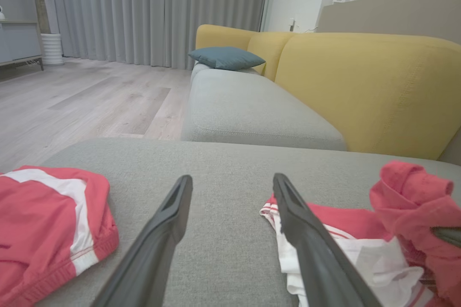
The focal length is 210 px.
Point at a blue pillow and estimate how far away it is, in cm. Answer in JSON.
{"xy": [225, 57], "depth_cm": 158.3}
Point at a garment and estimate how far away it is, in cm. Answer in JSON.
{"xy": [342, 222], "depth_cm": 25.9}
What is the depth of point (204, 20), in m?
3.170
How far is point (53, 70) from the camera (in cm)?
234.7
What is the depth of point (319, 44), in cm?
102.9
